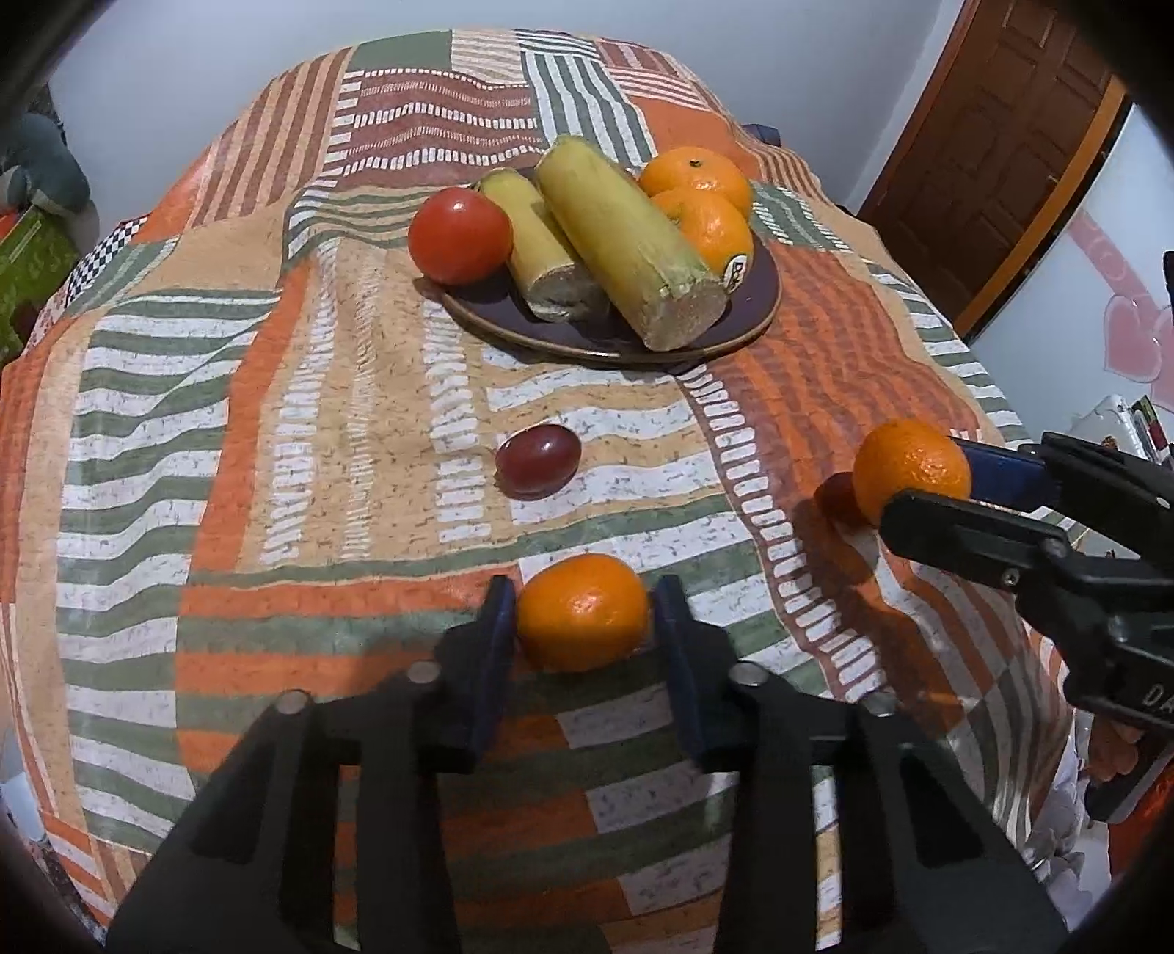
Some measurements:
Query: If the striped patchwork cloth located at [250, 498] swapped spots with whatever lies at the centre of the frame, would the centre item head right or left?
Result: Left.
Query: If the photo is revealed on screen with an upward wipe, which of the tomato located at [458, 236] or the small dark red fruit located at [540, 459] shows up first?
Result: The small dark red fruit.
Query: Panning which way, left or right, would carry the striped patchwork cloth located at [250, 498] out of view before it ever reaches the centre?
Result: Right.
